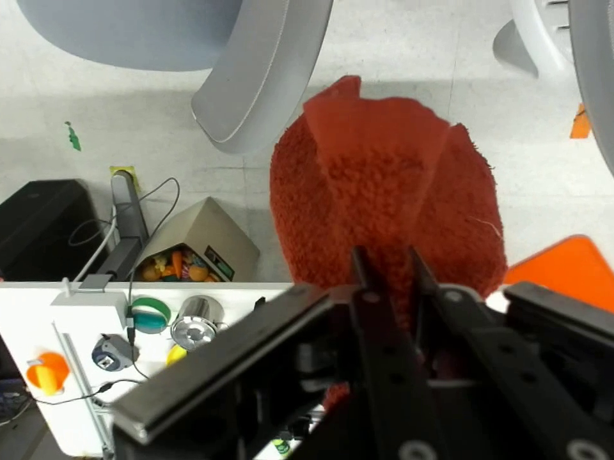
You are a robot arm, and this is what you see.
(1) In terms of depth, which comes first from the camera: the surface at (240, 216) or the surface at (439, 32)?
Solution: The surface at (439, 32)
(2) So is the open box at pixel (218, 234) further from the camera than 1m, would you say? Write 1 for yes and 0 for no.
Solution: 1
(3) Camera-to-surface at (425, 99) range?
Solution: Roughly 1.30m
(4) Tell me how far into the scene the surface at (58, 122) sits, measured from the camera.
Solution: Roughly 1.43m
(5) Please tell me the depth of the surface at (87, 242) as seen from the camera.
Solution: Roughly 1.52m
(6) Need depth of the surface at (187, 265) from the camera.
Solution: Roughly 1.44m
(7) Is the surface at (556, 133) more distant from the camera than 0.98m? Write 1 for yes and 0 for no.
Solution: 1
